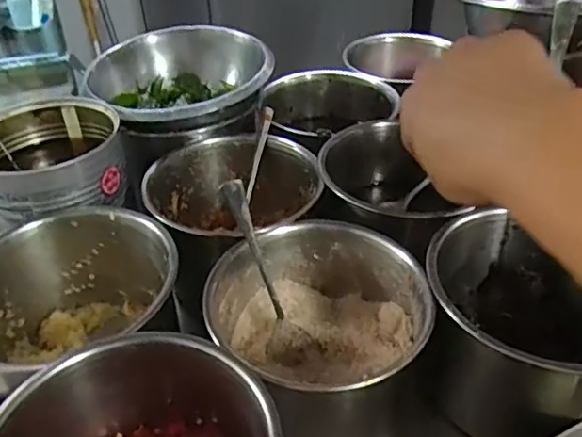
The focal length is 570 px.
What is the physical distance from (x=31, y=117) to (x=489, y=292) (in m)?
0.343

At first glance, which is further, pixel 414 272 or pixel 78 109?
pixel 78 109

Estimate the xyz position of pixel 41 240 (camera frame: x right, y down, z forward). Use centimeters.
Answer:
(-15.3, 1.4, 35.2)

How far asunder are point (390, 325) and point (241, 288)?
90mm

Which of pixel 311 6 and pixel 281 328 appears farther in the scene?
pixel 311 6

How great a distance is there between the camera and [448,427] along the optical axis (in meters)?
0.347

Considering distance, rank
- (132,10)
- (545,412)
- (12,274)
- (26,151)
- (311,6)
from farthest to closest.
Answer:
(132,10) > (311,6) > (26,151) > (12,274) > (545,412)

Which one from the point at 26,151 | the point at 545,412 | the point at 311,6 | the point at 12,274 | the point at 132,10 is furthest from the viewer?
the point at 132,10

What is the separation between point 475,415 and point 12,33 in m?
1.379

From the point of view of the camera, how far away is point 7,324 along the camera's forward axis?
35.8 cm

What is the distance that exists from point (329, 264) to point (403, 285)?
0.054 meters

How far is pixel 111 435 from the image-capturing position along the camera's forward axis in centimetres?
30.2

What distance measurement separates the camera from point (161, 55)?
1.597 feet

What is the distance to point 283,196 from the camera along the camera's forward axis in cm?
45.9

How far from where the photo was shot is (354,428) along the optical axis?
0.323 m

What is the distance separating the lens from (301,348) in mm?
332

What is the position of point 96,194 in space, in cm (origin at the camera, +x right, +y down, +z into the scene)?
(-12.6, -1.6, 37.3)

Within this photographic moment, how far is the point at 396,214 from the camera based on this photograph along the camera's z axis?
1.248ft

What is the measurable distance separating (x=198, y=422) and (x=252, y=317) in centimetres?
7.3

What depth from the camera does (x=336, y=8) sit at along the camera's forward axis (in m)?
1.298

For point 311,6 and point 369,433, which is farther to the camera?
point 311,6

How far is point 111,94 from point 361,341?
0.293m

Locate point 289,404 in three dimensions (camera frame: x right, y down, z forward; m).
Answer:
(-0.001, 0.100, 0.309)
